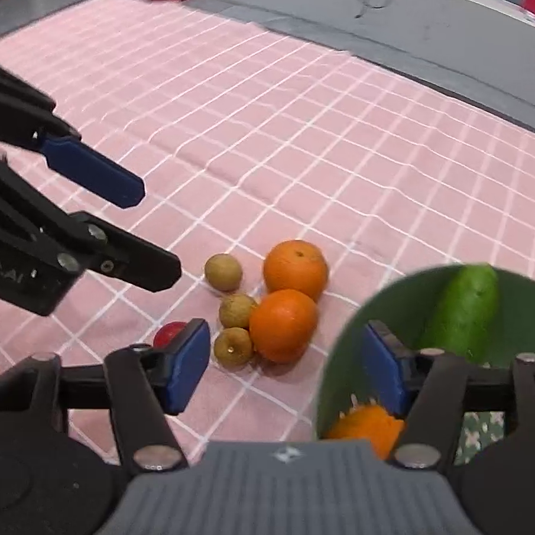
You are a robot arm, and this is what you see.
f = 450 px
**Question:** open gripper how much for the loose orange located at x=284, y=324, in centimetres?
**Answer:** Roughly 3.9 centimetres.

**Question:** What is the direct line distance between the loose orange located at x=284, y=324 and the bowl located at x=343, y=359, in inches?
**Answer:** Roughly 2.0 inches.

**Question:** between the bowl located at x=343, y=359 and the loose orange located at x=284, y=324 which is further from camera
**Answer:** The loose orange.

